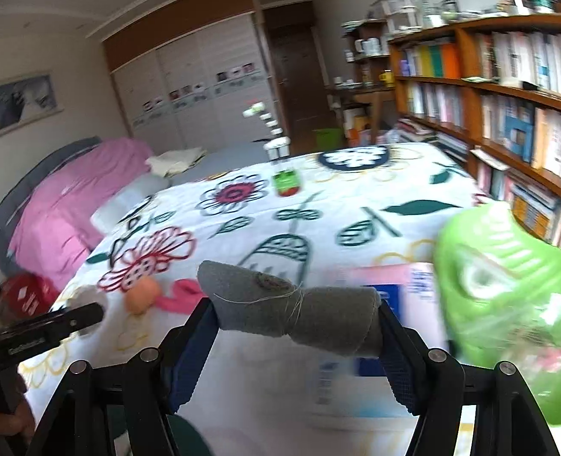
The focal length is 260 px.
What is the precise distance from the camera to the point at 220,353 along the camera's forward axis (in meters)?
0.223

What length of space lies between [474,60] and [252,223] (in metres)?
1.089

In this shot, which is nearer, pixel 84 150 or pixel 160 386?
pixel 160 386

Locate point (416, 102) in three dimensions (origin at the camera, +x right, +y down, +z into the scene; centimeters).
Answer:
(84.5, -79.5, 136.1)

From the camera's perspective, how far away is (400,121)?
1541 mm

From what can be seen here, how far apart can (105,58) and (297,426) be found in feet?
15.187

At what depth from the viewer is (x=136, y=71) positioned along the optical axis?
2971mm

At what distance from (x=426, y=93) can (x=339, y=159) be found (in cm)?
120.9

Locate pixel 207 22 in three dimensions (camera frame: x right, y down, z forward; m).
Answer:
(-1.025, -2.787, 2.686)

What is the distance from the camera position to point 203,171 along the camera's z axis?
198.5cm

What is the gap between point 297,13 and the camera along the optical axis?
12.122ft

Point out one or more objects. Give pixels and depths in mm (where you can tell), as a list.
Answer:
- green bag (523, 311)
- grey felt roll (292, 311): 96 mm

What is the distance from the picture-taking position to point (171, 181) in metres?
2.056

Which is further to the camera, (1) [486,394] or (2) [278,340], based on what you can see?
(2) [278,340]

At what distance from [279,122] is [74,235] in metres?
3.003

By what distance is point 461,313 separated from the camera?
144 millimetres

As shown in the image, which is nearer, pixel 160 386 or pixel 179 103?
pixel 160 386

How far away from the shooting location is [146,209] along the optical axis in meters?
0.599
